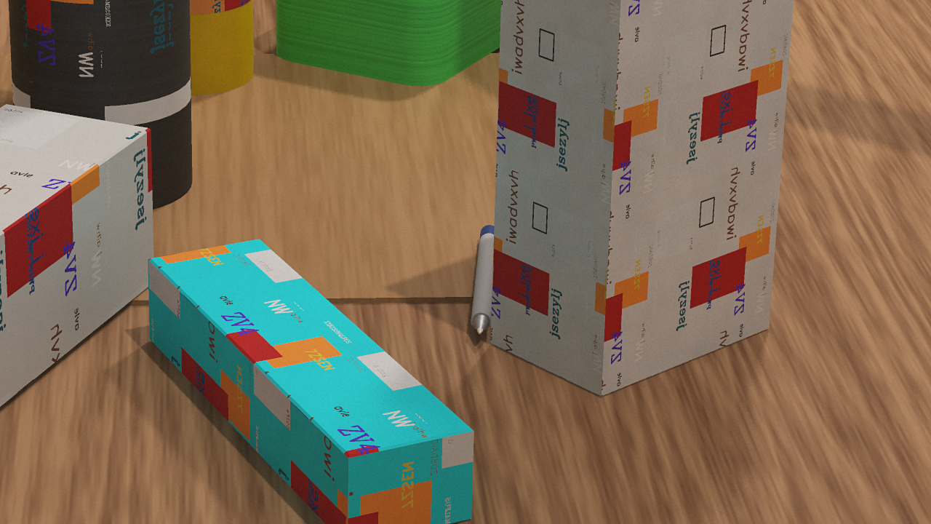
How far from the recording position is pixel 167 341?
1049 millimetres

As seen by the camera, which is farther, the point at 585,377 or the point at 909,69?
the point at 909,69

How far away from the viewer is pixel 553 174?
101.9cm

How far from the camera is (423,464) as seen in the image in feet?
3.035

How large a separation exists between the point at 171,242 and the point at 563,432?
225 millimetres

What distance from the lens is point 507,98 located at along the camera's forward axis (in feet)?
3.372

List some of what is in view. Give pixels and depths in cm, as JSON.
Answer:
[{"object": "pen", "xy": [484, 282], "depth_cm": 110.2}]

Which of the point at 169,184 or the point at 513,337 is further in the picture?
the point at 169,184

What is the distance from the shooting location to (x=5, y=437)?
991 mm

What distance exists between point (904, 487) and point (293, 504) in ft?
0.702

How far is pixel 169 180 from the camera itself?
3.885 feet

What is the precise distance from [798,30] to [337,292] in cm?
41.2

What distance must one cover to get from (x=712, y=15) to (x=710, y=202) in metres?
0.075

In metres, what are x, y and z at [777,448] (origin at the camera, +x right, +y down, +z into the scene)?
(0.112, 0.067, 0.998)

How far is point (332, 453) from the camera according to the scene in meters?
0.922

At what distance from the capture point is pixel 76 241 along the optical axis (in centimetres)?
104.1

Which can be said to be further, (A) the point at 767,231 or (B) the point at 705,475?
(A) the point at 767,231

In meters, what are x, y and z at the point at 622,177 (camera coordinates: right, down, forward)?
(0.057, -0.031, 1.001)
